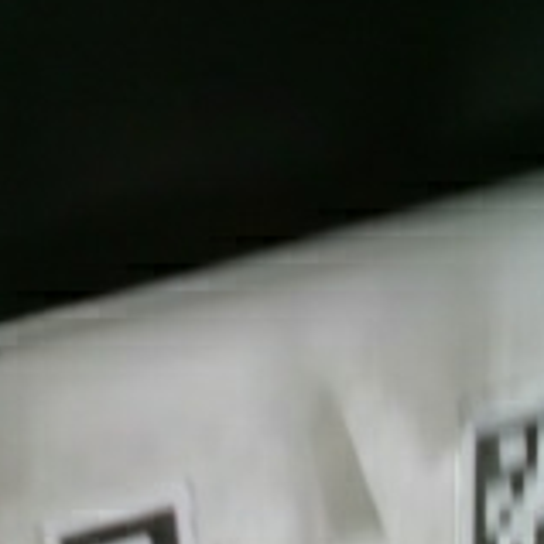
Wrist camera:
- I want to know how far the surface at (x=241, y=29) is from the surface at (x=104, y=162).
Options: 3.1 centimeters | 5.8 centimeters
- 3.1 centimeters
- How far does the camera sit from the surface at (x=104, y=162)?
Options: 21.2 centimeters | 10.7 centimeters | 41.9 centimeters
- 10.7 centimeters
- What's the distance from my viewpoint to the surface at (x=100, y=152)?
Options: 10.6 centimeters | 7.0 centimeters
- 10.6 centimeters
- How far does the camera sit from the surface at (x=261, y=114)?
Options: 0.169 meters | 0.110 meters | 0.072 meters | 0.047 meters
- 0.110 meters
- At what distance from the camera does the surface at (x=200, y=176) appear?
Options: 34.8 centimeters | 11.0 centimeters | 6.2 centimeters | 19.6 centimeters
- 11.0 centimeters
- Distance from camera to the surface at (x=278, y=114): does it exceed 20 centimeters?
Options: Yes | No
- No
